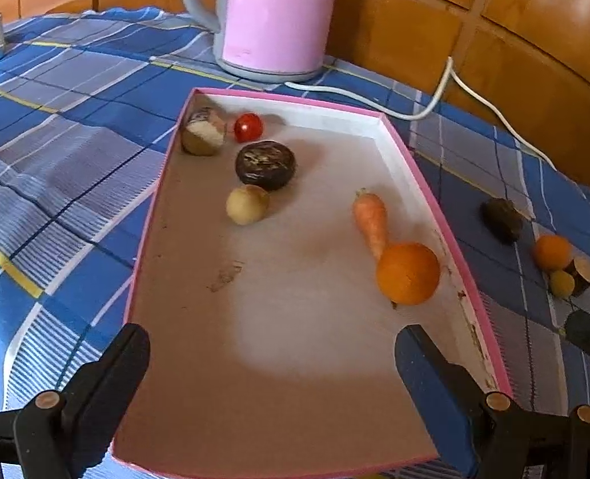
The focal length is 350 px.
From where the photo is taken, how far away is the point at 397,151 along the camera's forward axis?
0.943ft

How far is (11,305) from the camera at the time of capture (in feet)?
0.49

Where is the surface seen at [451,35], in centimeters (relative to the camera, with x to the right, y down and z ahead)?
(24.4, -30.7, 43.0)

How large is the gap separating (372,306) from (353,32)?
0.46 metres

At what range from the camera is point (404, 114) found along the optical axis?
41.0 cm

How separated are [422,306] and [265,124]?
0.689 ft

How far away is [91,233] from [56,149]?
0.12m

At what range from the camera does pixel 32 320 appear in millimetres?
147

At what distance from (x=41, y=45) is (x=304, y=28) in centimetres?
44.8

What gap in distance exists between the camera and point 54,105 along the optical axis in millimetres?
289

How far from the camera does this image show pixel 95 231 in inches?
7.59

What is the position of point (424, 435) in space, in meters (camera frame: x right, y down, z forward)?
(0.067, 0.100, 0.151)

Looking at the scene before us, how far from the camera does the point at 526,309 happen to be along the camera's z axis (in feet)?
0.78

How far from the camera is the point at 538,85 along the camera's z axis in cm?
41.7

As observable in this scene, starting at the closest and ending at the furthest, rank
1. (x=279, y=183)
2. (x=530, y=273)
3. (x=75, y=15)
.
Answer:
(x=279, y=183), (x=530, y=273), (x=75, y=15)

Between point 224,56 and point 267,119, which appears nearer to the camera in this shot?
point 267,119

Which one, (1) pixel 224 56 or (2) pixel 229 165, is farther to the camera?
(1) pixel 224 56

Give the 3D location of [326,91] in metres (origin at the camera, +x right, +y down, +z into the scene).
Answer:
(0.039, -0.174, 0.386)

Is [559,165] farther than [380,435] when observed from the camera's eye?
Yes

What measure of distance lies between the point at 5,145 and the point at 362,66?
50.9 cm

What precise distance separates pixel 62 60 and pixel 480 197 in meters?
0.57

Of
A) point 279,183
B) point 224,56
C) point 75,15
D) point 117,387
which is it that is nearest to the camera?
point 117,387

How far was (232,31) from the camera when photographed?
34.8 cm
